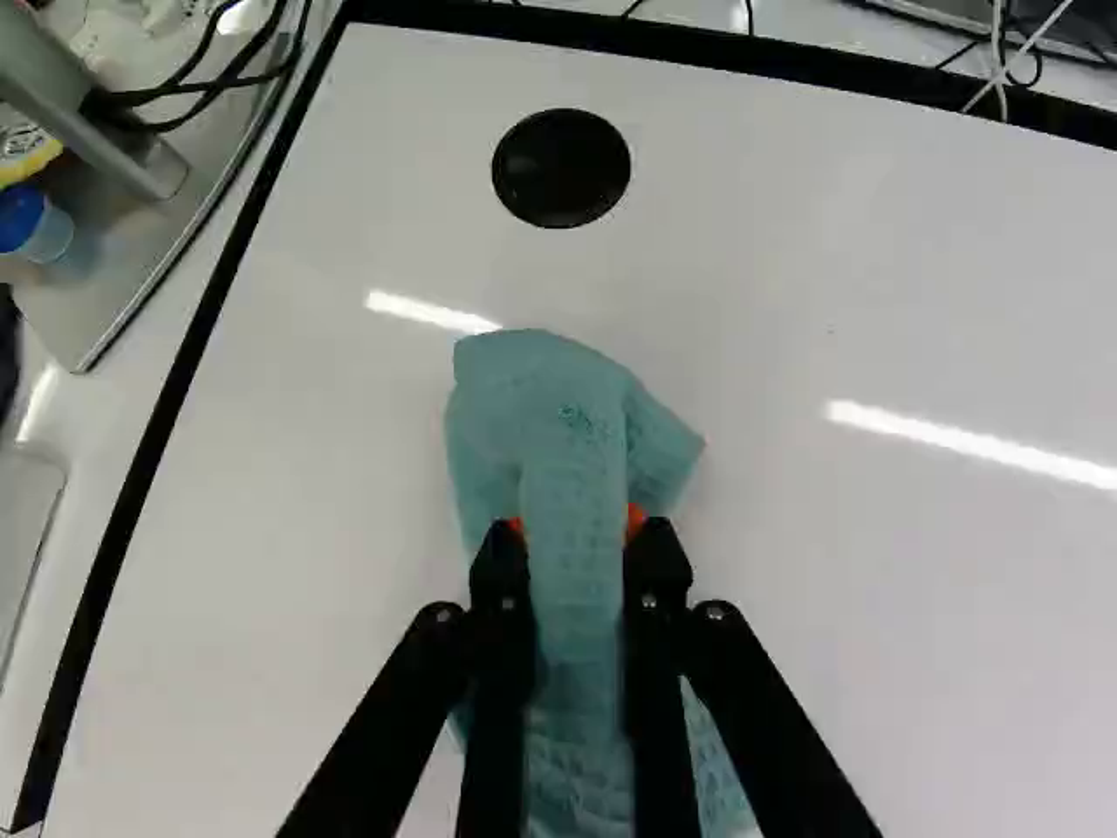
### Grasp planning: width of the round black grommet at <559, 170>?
9.0 cm.

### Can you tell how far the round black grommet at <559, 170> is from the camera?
26.6 cm.

